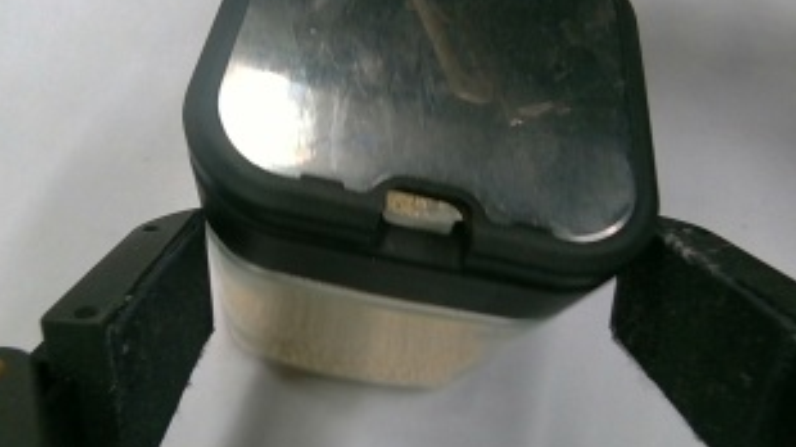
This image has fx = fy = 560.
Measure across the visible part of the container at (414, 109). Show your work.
True span ≈ 6.5 cm
Edge pixels: (191, 156), (650, 156)
Span in pixels = 650 - 191 = 459 px
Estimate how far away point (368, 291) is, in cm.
9.5
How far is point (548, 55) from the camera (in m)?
0.085
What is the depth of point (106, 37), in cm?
19.1
